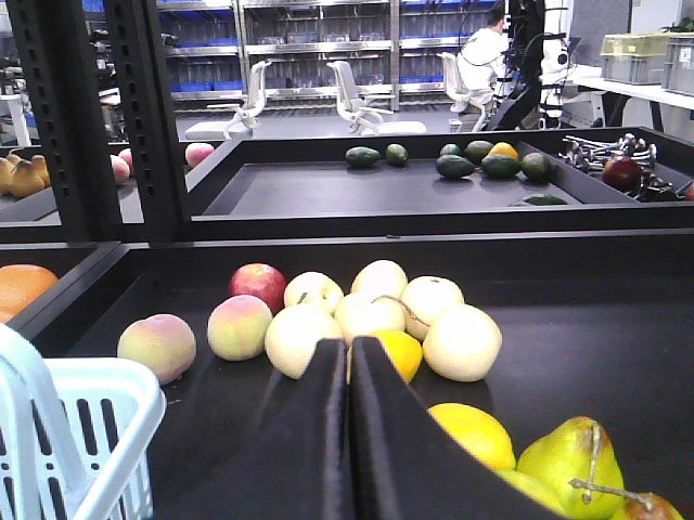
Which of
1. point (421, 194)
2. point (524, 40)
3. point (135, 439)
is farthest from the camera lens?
point (524, 40)

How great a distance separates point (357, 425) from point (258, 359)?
557 millimetres

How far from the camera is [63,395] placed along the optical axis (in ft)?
1.20

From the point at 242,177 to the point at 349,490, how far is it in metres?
1.35

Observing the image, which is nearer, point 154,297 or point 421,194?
point 154,297

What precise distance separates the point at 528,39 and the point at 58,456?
2371 millimetres

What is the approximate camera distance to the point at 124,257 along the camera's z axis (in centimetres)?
77.3

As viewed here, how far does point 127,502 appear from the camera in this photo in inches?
12.66

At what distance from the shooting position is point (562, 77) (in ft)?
7.15

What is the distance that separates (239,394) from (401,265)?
1.055 ft

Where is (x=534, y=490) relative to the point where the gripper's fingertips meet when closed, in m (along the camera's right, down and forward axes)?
(0.124, 0.133, 0.236)

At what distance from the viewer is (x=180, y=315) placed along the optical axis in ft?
2.43

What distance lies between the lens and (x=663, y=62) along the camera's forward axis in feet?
8.01

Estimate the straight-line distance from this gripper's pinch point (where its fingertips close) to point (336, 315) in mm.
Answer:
500

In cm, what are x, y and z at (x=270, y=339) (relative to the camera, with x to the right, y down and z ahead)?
(-7.9, 10.3, 57.3)

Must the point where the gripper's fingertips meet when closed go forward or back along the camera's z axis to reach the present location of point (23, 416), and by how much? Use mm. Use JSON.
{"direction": "forward", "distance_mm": 104}

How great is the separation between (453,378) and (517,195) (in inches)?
28.21

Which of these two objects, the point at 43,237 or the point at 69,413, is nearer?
the point at 69,413

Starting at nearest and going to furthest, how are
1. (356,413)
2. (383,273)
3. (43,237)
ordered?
1. (356,413)
2. (383,273)
3. (43,237)

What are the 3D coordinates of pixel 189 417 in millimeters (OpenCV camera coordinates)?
(-156, 175, 544)

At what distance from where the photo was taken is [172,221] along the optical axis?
32.34 inches

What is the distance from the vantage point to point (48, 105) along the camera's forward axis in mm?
760

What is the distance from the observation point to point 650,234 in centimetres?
76.6

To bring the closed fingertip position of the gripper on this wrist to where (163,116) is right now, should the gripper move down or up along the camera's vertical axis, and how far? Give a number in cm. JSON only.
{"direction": "up", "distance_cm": 21.7}

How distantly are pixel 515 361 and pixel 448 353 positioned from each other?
108 mm

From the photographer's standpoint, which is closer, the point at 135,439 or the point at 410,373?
the point at 135,439

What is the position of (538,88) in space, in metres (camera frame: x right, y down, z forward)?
(0.820, -0.659, 2.286)
